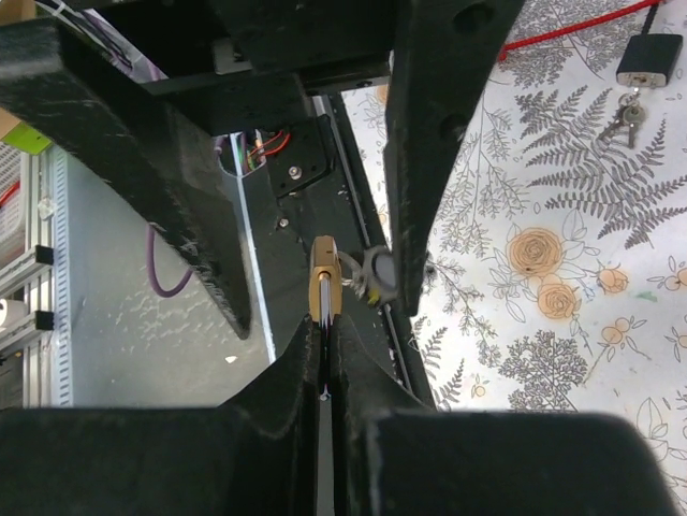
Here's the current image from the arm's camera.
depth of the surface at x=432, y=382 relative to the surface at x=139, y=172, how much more ~26.4 cm
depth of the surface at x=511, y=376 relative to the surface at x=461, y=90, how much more ~24.5 cm
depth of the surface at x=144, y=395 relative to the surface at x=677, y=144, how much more ~20.7 cm
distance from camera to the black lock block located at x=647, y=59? ~34.0 cm
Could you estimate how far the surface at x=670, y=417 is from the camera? ~30.4 cm
